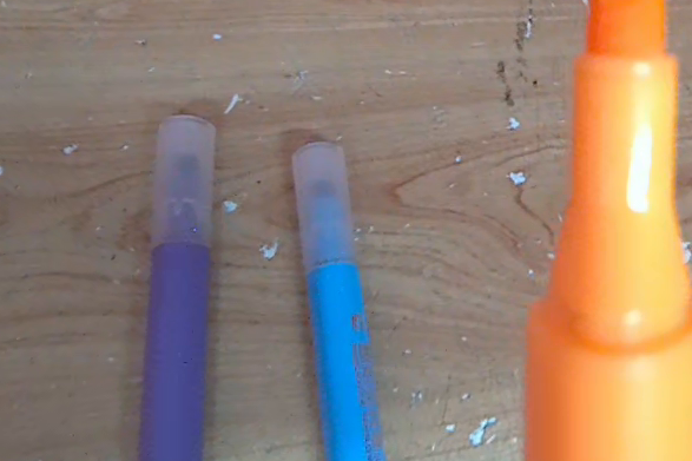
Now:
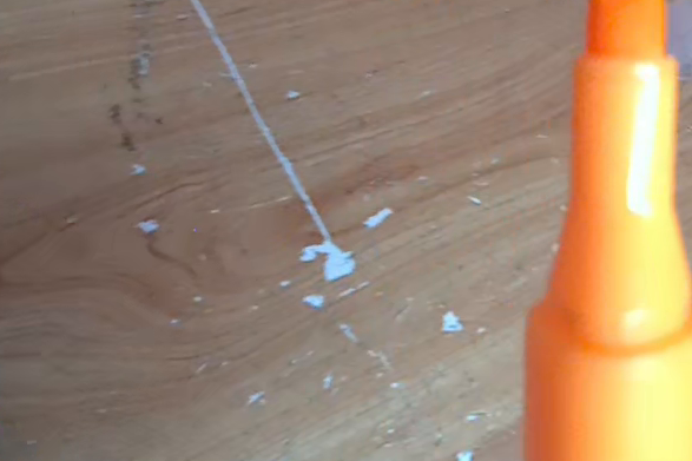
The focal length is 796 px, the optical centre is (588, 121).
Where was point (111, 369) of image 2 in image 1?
[474, 304]
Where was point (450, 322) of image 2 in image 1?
out of view
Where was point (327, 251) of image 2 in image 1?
hidden
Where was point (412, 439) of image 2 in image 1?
out of view
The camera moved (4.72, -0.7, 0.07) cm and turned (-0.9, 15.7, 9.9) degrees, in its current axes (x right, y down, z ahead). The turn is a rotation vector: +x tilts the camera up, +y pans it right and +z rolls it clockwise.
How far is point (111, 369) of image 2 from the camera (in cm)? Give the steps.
Same point in image 1: (474, 304)
Lens distortion: small, but non-square pixels can throw off triangulation
Depth by eye ≈ 23.2 cm
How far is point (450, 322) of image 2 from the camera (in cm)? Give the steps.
Same point in image 1: out of view, so can't triangulate
Depth by eye ≈ 27.9 cm
